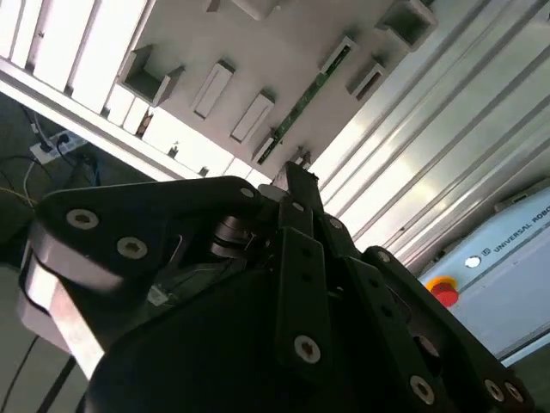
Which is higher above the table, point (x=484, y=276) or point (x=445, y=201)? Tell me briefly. Point (x=484, y=276) is higher.
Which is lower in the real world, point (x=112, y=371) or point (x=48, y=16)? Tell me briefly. Point (x=48, y=16) is lower.
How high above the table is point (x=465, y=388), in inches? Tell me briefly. It's 12 inches up.
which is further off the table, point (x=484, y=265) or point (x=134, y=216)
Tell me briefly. Point (x=134, y=216) is higher.
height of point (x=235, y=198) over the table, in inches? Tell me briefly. It's 10 inches up.
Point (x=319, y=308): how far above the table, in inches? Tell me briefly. Its height is 12 inches.
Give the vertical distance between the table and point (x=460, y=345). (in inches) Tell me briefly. Its height is 11 inches.
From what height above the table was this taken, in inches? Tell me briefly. The camera is at 14 inches.
